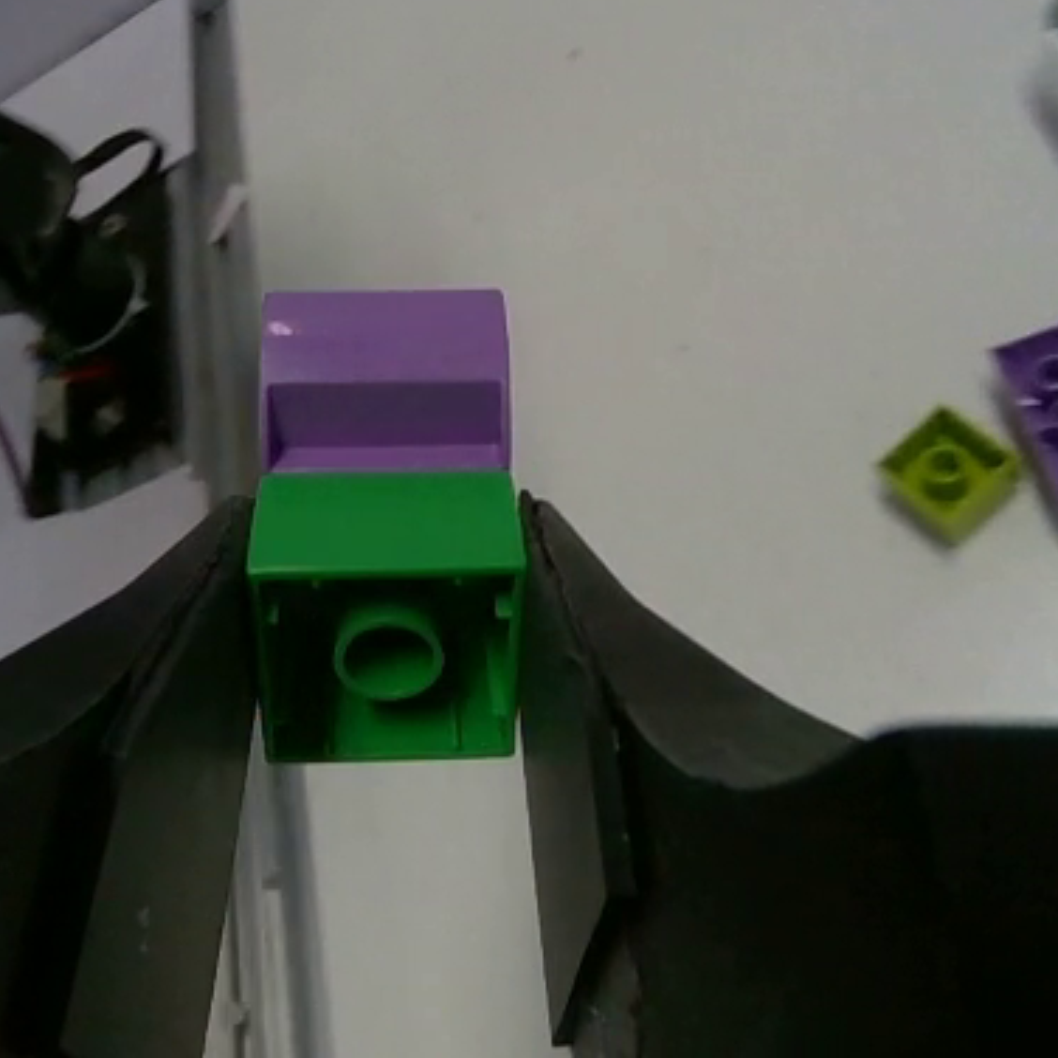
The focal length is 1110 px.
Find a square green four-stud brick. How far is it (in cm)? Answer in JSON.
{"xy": [381, 572], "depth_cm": 12.3}
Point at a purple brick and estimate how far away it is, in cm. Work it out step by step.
Location: (375, 381)
Edges: (263, 381), (507, 381)
Size in the image = 507 - 263 = 244 px
True size ~ 3.1 cm
Depth = focal length * true size / size in the image = 1110 * 3.1 / 244 = 14.1 cm
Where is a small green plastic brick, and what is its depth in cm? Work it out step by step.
Location: (952, 474)
Edges: (912, 433), (991, 513)
Size in the image = sqrt((991 - 912)**2 + (513 - 433)**2) = 112 px
True size ~ 3.6 cm
Depth = focal length * true size / size in the image = 1110 * 3.6 / 112 = 35.7 cm
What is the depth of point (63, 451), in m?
0.615
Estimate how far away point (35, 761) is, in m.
0.063
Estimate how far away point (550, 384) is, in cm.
48.3
